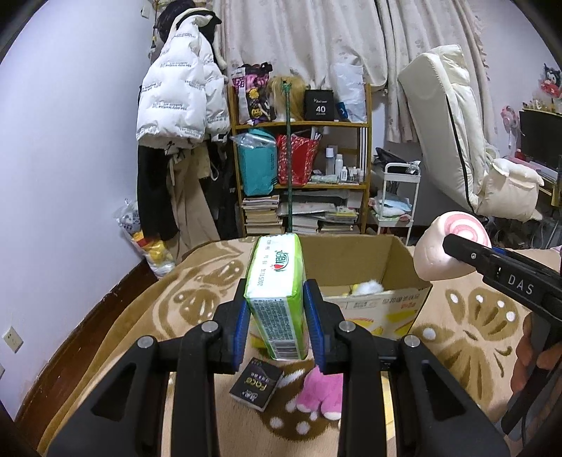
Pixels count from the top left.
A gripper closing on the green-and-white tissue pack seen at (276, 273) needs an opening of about 0.027 m.
